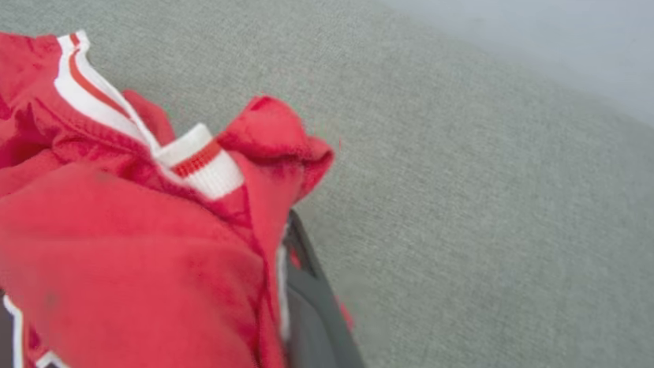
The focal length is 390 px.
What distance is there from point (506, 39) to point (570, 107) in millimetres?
197

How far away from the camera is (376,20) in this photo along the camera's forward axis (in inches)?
12.67

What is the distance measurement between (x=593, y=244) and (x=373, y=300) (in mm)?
152

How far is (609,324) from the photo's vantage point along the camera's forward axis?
239 millimetres

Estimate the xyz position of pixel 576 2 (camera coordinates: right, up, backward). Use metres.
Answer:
(0.254, 0.186, -0.440)

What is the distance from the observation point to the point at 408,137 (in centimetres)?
26.2

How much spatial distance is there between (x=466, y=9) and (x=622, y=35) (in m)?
0.157

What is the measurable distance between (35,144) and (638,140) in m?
0.406

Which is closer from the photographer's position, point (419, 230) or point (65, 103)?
point (65, 103)

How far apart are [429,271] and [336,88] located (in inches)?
5.16

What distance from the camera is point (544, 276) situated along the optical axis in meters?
0.241

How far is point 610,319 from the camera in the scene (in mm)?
240

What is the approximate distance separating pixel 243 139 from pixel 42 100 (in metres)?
0.092

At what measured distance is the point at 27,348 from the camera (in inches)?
4.19

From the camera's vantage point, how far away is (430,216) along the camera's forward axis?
0.238 meters

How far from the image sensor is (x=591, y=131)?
1.052 ft

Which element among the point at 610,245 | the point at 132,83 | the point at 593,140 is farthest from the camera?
the point at 593,140

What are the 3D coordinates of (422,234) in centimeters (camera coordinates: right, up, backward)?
(5.3, -2.9, -23.1)

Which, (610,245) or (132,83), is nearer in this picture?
(132,83)

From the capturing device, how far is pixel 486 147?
277 mm

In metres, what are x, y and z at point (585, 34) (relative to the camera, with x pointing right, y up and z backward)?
(0.276, 0.161, -0.461)

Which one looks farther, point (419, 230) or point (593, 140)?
point (593, 140)

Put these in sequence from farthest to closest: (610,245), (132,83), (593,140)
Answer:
(593,140)
(610,245)
(132,83)
